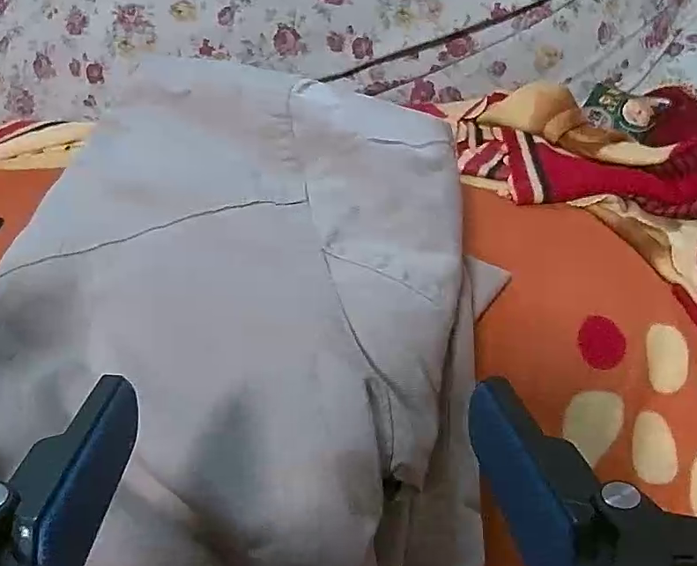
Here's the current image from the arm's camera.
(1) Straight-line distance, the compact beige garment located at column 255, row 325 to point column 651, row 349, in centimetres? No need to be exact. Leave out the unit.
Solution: 19
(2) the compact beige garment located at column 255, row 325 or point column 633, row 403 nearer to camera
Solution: compact beige garment located at column 255, row 325
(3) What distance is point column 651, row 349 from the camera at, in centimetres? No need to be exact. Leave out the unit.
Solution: 24
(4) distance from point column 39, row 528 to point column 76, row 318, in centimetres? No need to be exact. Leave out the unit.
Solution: 16
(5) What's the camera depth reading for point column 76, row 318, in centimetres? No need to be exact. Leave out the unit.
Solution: 20
